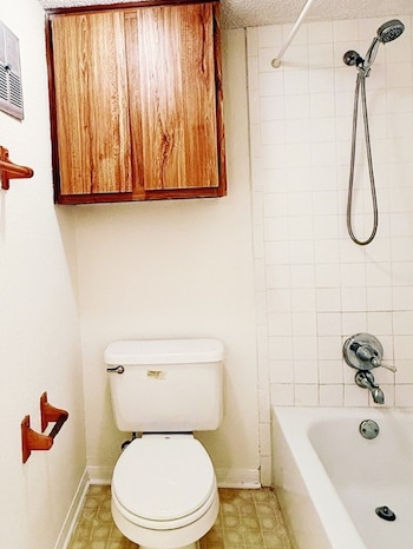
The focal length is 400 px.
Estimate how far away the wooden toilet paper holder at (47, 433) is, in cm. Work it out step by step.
Endpoints: (63, 409), (22, 463)
Actual size ≈ 17.9 cm
Apparent size = √((63 - 22)² + (463 - 409)²) = 68 px
Depth = focal length × actual size / apparent size = 400 × 17.9 / 68 = 105.3 cm
